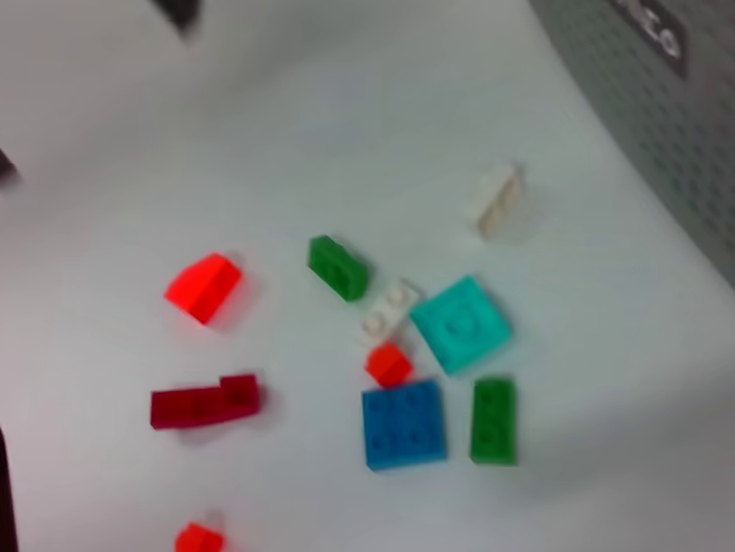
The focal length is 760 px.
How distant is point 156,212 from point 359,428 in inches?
6.97

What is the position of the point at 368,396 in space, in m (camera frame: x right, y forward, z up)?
(0.001, 0.313, -0.050)

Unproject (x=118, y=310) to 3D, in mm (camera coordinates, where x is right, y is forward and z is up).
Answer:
(-126, 393, -18)

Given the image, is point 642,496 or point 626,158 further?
point 626,158

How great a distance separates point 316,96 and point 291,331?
0.14 meters

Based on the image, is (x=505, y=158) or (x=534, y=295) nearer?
(x=534, y=295)

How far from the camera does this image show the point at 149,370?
37.0 cm

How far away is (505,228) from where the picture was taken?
0.34m

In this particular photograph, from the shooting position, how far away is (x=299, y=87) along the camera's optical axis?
1.399ft

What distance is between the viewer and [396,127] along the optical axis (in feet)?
1.28

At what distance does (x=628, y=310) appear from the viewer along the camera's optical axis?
12.02 inches

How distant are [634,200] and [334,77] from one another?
0.587 feet

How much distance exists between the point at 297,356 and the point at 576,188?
14.5cm

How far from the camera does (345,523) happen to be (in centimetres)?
30.3

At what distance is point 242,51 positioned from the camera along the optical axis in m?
0.46

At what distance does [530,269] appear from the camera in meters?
0.33

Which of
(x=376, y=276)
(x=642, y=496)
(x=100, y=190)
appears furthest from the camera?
(x=100, y=190)

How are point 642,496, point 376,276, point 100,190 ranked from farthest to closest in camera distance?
point 100,190 → point 376,276 → point 642,496

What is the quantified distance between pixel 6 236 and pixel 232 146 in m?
0.14

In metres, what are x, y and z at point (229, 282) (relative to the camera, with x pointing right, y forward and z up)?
(-0.067, 0.372, -0.003)

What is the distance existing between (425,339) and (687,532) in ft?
0.39

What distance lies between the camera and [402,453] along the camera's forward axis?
0.978 ft

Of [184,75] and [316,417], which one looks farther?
[184,75]
